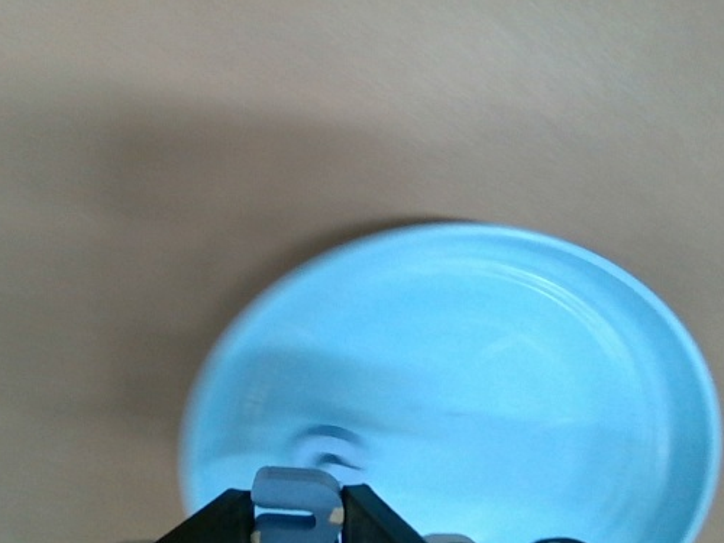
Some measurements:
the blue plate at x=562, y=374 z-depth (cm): 22
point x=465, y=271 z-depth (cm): 20
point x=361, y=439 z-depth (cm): 22
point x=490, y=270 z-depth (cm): 20
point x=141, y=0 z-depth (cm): 18
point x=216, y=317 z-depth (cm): 21
